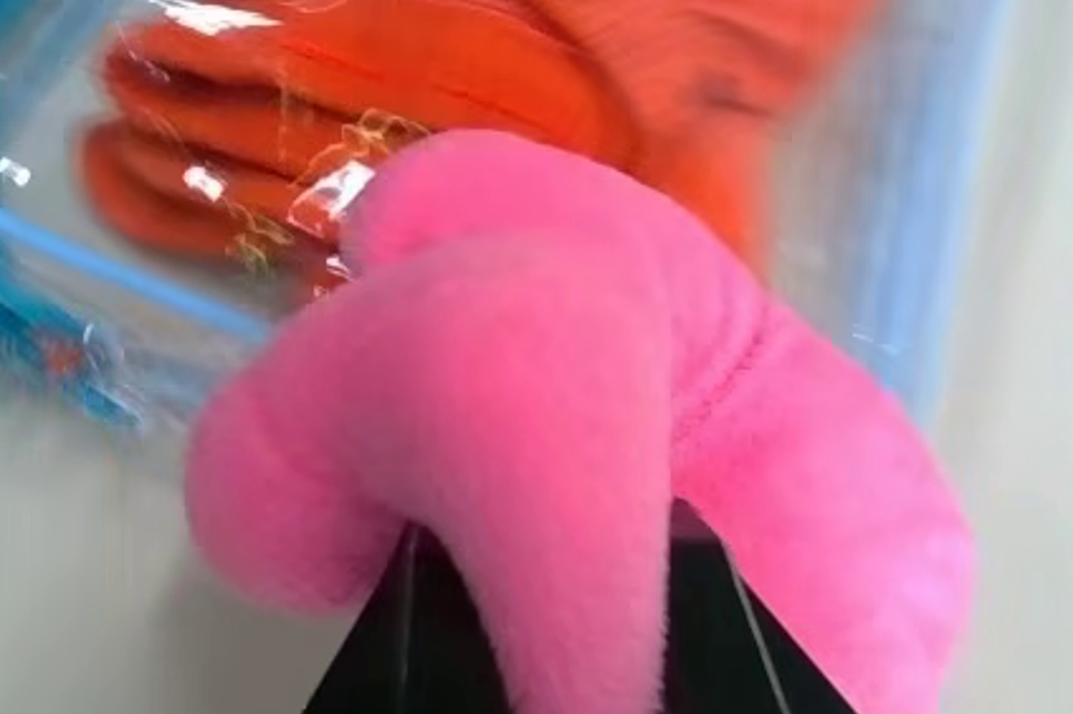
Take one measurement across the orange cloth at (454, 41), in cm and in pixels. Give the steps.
Physical size ≈ 14.0 cm
Endpoints: (123, 40), (847, 44)
Apparent size = √((847 - 123)² + (44 - 40)²) = 724 px
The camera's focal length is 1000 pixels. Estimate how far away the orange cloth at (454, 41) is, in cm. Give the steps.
Distance from the camera = focal length · physical size / apparent size = 1000 · 14.0 / 724 = 19.3 cm
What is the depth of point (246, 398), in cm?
8.8
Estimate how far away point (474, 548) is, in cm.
6.6
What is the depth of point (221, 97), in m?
0.181
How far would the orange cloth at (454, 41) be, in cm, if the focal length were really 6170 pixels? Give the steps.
Distance from the camera = focal length · physical size / apparent size = 6170 · 14.0 / 724 = 119.3 cm
